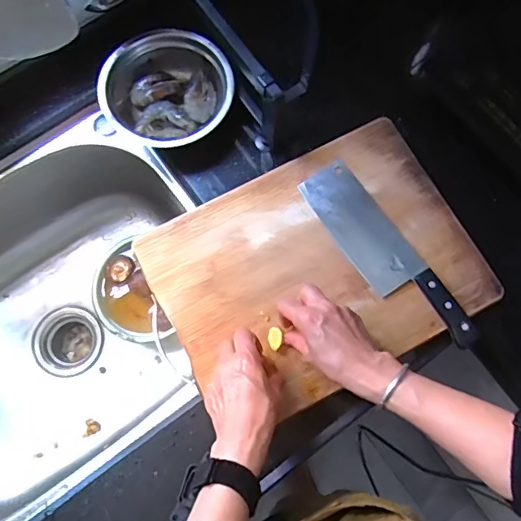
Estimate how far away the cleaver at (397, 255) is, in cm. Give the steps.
Edge pixels: (318, 170), (463, 348)
Physical size ≈ 27.2 cm
Size in pixels = √((463 - 318)² + (348 - 170)²) = 230 px
Focal length ≈ 480 px
Distance from the camera = focal length · physical size / size in pixels = 480 · 27.2 / 230 = 56.8 cm
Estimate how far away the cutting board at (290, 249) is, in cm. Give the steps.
Edge pixels: (182, 345), (452, 209)
Physical size ≈ 36.5 cm
Size in pixels = √((452 - 182)² + (345 - 209)²) = 302 px
Distance from the camera = focal length · physical size / size in pixels = 480 · 36.5 / 302 = 58.0 cm
